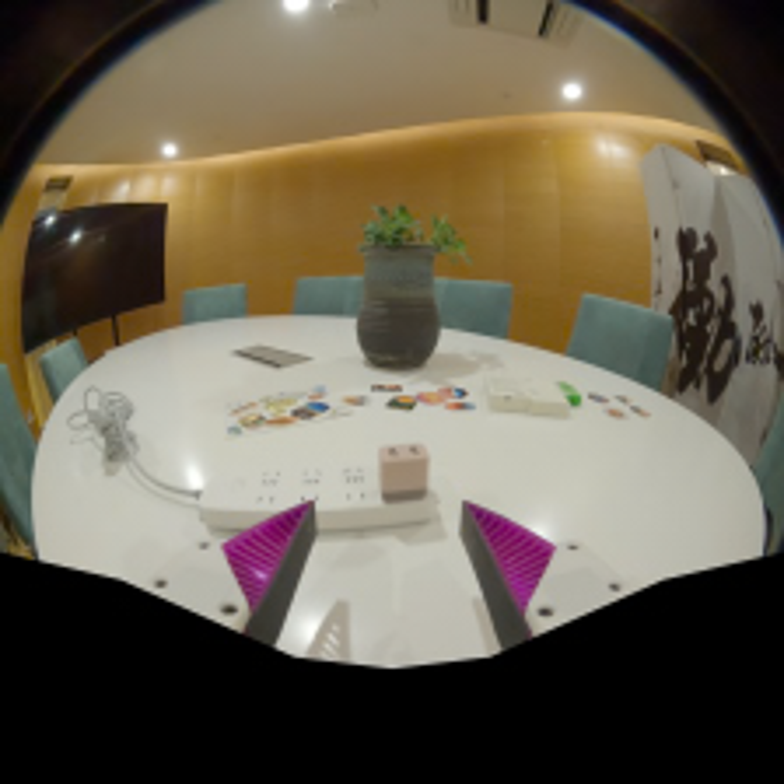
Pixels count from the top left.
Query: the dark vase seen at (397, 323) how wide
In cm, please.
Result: about 16.5 cm
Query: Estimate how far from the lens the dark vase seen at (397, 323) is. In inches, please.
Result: about 25.6 in
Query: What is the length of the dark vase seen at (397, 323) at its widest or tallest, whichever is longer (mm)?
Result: about 256 mm
